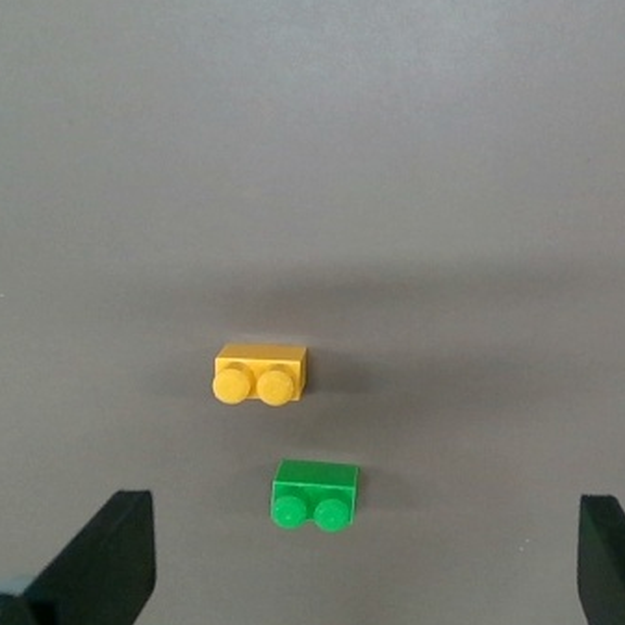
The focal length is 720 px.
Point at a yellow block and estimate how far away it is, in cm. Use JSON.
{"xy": [267, 373], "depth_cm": 51.8}
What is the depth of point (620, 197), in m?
0.556
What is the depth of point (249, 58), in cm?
53.0
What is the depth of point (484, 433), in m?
0.582
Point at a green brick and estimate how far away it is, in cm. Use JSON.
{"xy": [312, 490], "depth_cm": 53.9}
